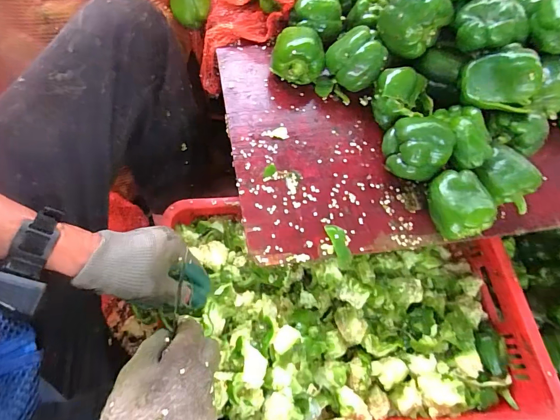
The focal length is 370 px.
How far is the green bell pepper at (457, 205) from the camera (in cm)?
47.9
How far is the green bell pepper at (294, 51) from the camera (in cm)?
56.4
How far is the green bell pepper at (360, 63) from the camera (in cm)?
54.3
